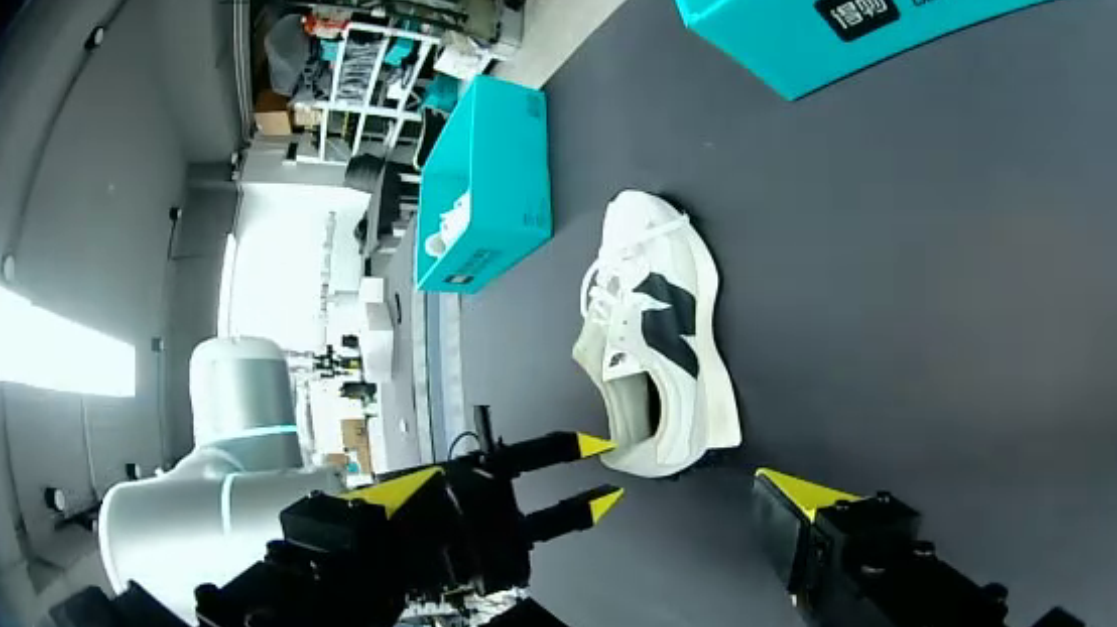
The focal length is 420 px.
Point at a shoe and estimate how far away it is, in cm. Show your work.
Location: (648, 289)
Opposite edges: (578, 344), (711, 324)
Span in pixels = √((711 − 578)² + (344 − 324)²) = 134 px
Real span ≈ 12.4 cm
Distance = focal length × real span ÷ span in pixels = 420 × 12.4 ÷ 134 = 38.9 cm
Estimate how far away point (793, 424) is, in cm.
32.3
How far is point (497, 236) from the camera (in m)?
0.626
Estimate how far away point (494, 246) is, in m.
0.665
